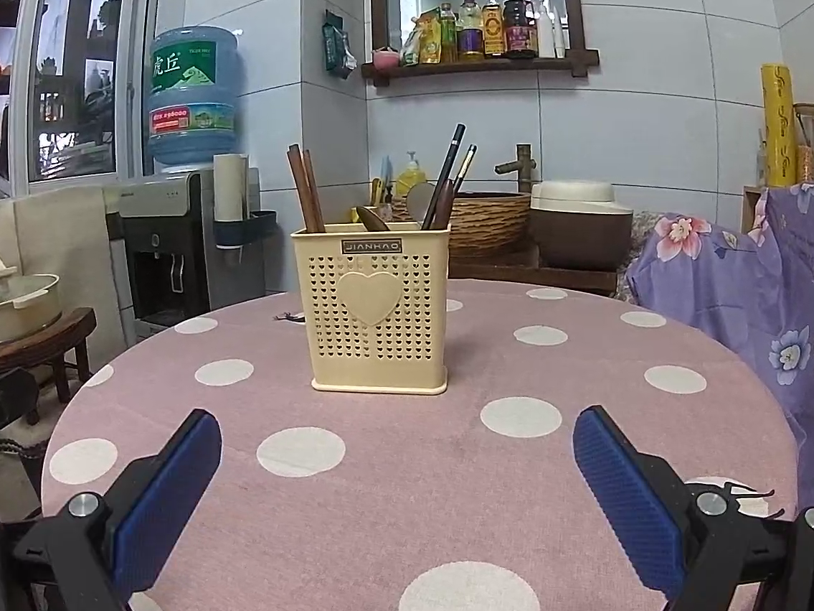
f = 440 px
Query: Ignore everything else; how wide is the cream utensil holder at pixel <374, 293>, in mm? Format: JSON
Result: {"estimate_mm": 131}
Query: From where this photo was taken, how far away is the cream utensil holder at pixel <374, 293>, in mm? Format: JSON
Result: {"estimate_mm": 392}
